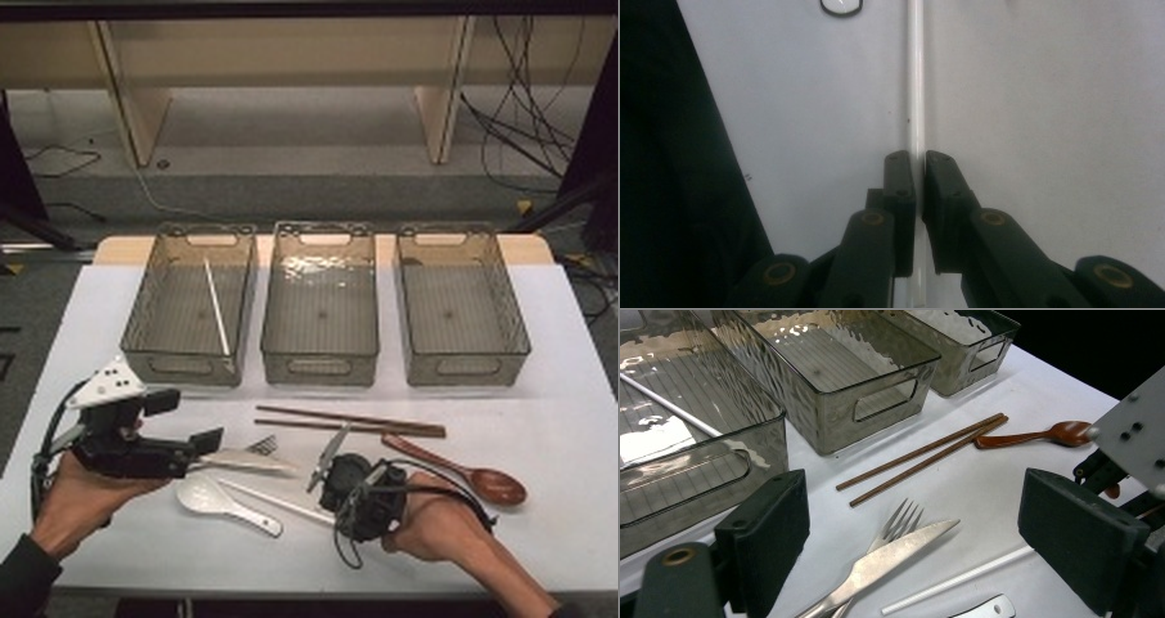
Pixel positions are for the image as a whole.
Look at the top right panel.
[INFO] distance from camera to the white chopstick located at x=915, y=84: 11.6 cm
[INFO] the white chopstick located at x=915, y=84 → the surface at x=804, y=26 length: 5.3 cm
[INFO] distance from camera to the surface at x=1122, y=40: 11.3 cm
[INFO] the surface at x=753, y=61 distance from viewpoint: 11.9 cm
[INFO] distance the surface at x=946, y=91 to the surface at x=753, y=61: 8.3 cm
